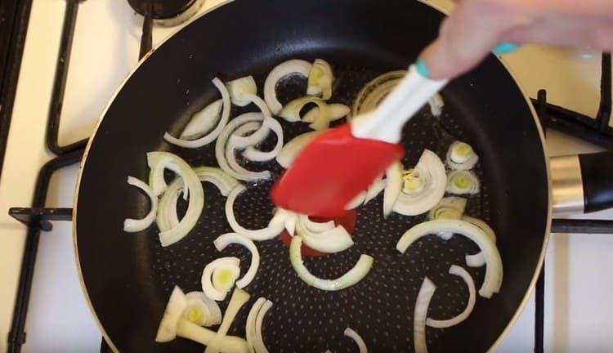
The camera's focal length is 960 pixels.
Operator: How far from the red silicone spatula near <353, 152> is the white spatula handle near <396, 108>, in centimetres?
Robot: 5.5
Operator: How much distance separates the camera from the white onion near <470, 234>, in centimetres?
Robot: 64.7
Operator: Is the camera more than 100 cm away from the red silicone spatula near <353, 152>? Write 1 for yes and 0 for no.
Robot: 0
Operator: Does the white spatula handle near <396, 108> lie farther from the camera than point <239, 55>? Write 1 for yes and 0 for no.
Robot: 0
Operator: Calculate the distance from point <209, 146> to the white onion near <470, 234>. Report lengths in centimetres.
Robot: 19.7
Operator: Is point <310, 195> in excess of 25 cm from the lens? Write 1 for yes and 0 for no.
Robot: 1
